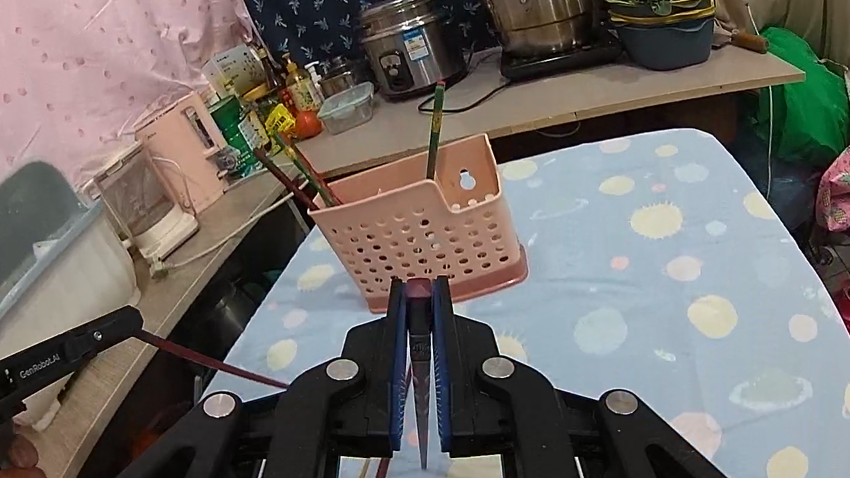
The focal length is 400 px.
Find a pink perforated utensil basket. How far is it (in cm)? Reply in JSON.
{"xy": [402, 224], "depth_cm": 36.6}
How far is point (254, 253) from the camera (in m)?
0.831
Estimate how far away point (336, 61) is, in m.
1.197
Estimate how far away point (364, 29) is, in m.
0.949
